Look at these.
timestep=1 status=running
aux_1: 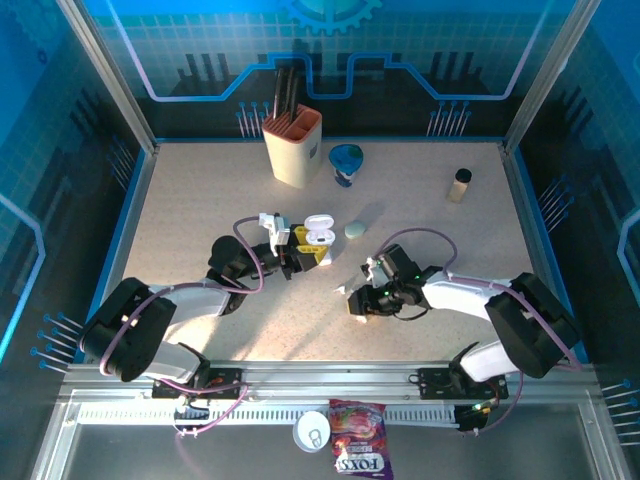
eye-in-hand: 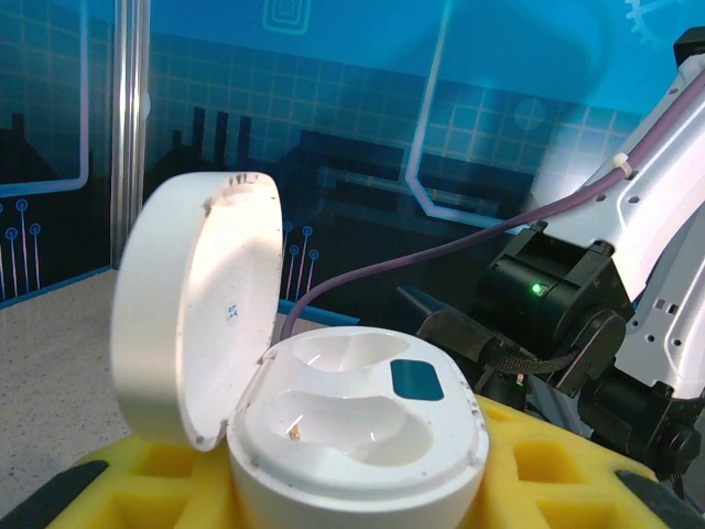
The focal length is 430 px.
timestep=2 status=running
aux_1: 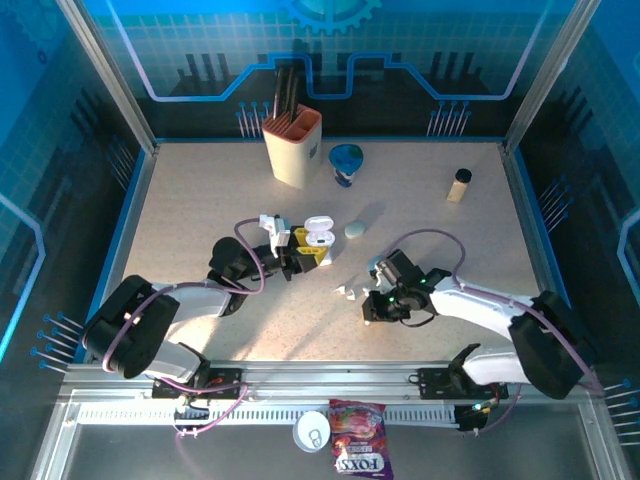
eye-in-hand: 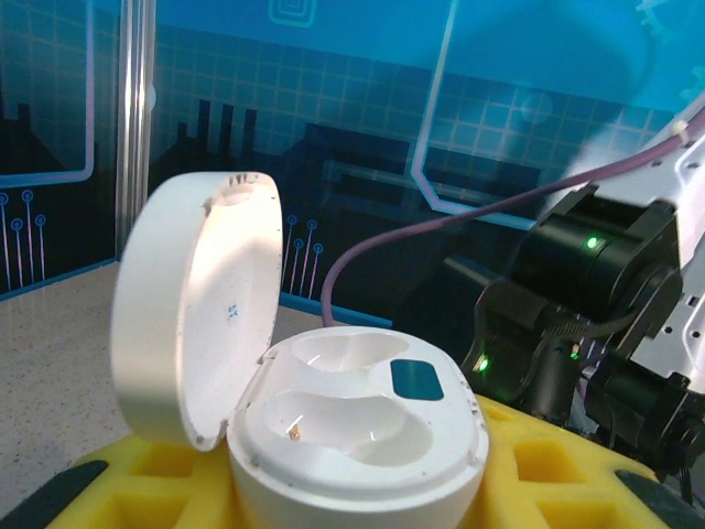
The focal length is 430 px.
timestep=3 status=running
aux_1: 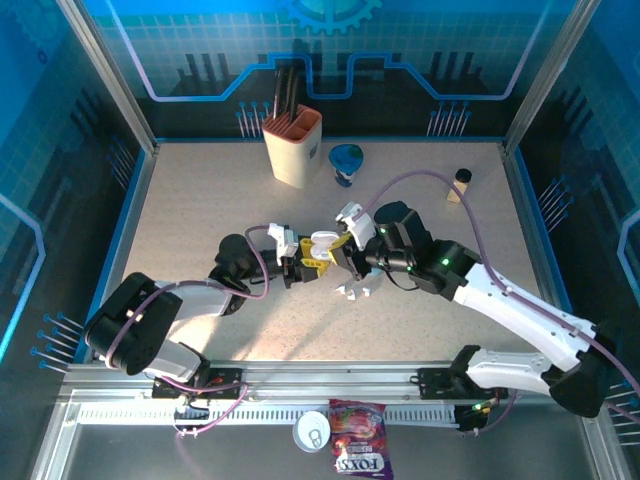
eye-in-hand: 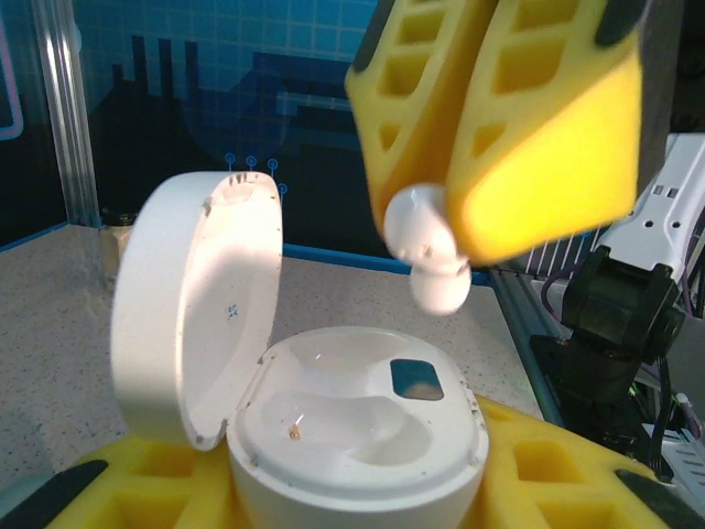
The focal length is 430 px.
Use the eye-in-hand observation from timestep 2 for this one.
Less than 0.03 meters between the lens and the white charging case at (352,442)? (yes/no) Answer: no
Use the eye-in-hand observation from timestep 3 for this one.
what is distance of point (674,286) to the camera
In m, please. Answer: 0.345 meters
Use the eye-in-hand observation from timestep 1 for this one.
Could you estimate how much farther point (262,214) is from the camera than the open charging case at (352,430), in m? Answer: 0.026 meters
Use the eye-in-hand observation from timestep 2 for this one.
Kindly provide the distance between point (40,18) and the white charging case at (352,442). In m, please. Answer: 0.745 meters
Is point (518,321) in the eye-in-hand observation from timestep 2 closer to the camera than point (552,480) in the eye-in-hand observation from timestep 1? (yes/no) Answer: no
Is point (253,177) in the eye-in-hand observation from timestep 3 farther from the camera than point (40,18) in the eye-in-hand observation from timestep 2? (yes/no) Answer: no
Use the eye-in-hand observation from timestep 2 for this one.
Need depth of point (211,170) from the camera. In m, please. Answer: 0.760 meters
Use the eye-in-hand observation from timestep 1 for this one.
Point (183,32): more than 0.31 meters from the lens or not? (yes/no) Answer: yes
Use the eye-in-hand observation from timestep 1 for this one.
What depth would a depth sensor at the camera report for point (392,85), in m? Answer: 0.663 meters
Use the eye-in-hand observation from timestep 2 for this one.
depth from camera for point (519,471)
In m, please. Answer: 0.067 meters
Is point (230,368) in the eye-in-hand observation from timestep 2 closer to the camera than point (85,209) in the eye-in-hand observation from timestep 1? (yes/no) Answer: yes
